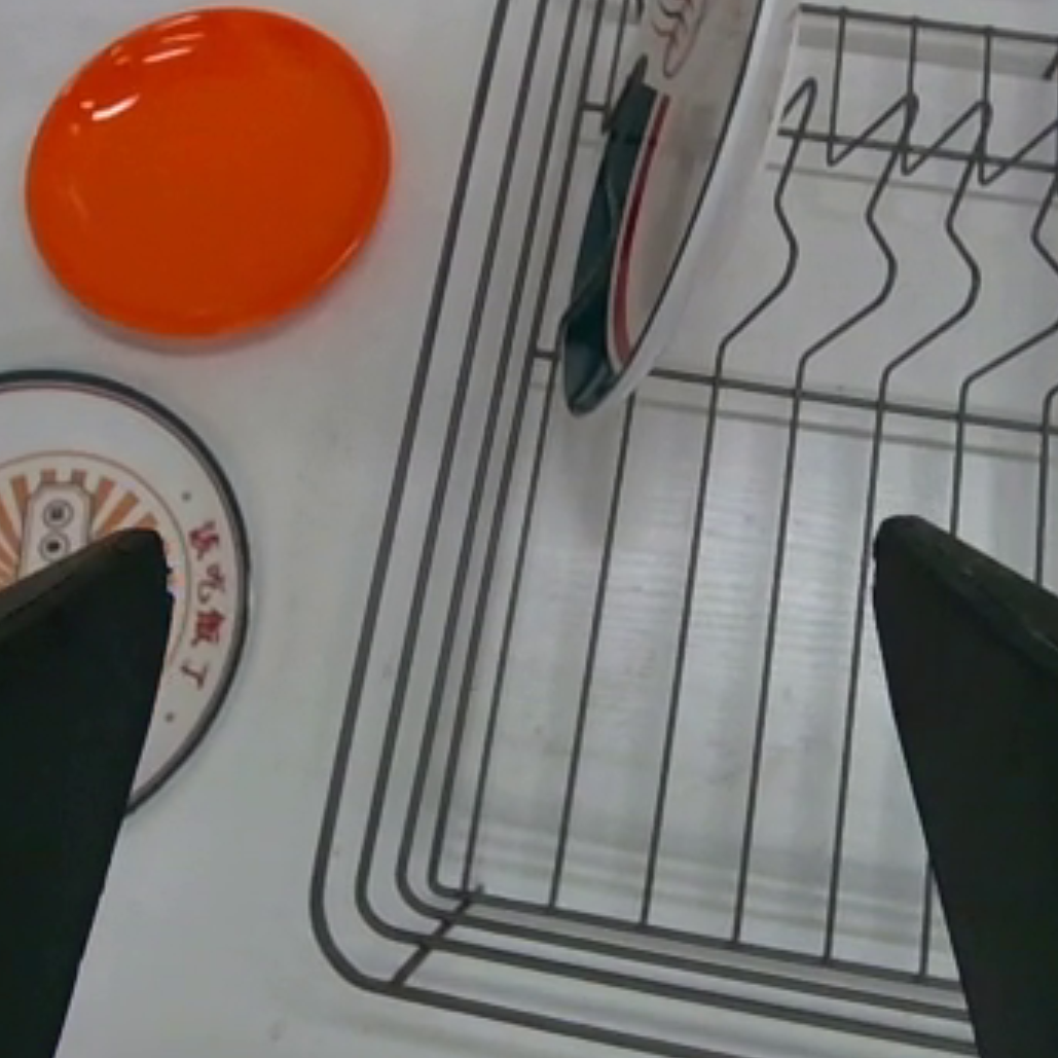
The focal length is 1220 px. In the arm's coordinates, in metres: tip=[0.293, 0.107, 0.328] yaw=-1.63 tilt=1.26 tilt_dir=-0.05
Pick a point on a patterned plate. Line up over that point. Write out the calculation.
Patterned plate: pixel (32, 467)
Spot straight below the gripper: (584, 769)
Gap right in the image ≈ -0.213 m
Gap up in the image ≈ 0.114 m
Image right, in the arm's axes = (cos(yaw), sin(yaw)) = (cos(-1.63), sin(-1.63)) = (-0.059, -0.998)
Image up, in the arm's axes = (-sin(yaw), cos(yaw)) = (0.998, -0.059)
Move = gap right · image right + gap up · image up = -0.213 · (-0.059, -0.998) + 0.114 · (0.998, -0.059) = (0.126, 0.206) m
New position = tip + move = (0.293, 0.107) + (0.126, 0.206) = (0.419, 0.313) m
Distance to move = √(0.126² + 0.206²) = 0.241 m
Lined up to begin with (within 0.02 m)? 0.241 ≥ 0.02, so no
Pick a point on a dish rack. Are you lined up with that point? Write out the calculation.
Dish rack: pixel (621, 822)
Spot straight below the gripper: (584, 769)
Gap right in the image ≈ 0.013 m
Gap up in the image ≈ -0.017 m
Image right, in the arm's axes = (cos(yaw), sin(yaw)) = (cos(-1.63), sin(-1.63)) = (-0.059, -0.998)
Image up, in the arm's axes = (-sin(yaw), cos(yaw)) = (0.998, -0.059)
Move = gap right · image right + gap up · image up = 0.013 · (-0.059, -0.998) + (-0.017) · (0.998, -0.059) = (-0.018, -0.012) m
New position = tip + move = (0.293, 0.107) + (-0.018, -0.012) = (0.275, 0.095) m
Distance to move = √((-0.018)² + (-0.012)²) = 0.022 m
Lined up (within 0.02 m)? 0.022 ≥ 0.02, so no
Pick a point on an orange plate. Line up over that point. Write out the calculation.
Orange plate: pixel (208, 168)
Spot straight below the gripper: (584, 769)
Gap right in the image ≈ -0.152 m
Gap up in the image ≈ 0.240 m
Image right, in the arm's axes = (cos(yaw), sin(yaw)) = (cos(-1.63), sin(-1.63)) = (-0.059, -0.998)
Image up, in the arm's axes = (-sin(yaw), cos(yaw)) = (0.998, -0.059)
Move = gap right · image right + gap up · image up = -0.152 · (-0.059, -0.998) + 0.240 · (0.998, -0.059) = (0.248, 0.138) m
New position = tip + move = (0.293, 0.107) + (0.248, 0.138) = (0.541, 0.245) m
Distance to move = √(0.248² + 0.138²) = 0.284 m
Lined up to begin with (within 0.02 m)? 0.284 ≥ 0.02, so no
